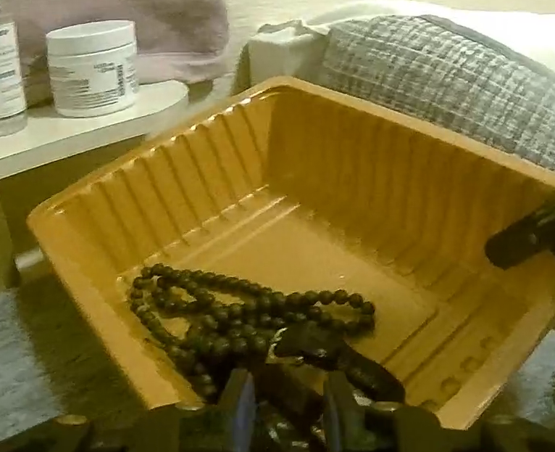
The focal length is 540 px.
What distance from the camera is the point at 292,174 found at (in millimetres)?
392

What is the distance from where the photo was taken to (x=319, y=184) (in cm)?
37.9

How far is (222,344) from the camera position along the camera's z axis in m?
0.238

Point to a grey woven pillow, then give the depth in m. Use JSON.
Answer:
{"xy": [451, 80], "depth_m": 0.356}

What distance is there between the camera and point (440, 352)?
0.842ft

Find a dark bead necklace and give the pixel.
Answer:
[232,306]

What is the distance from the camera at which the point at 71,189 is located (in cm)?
32.3

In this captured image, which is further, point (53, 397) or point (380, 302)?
point (380, 302)

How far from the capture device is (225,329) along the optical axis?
261 mm

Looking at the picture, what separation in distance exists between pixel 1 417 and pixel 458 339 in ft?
0.785

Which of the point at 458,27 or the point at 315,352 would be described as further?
the point at 458,27

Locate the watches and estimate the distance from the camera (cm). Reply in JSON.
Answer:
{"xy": [292, 436], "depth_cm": 20.8}

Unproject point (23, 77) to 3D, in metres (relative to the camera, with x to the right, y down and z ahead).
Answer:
(-0.182, -0.107, 0.348)

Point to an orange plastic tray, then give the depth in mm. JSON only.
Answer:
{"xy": [348, 139], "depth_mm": 346}

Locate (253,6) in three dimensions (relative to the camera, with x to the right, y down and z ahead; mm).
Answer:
(-25, -220, 511)

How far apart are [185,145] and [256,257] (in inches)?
3.58

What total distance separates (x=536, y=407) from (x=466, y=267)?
0.298 ft

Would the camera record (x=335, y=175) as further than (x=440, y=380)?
Yes

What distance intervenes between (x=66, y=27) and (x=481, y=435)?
38.1 cm

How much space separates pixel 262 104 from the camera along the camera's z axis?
1.258 feet

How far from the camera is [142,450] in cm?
8.0
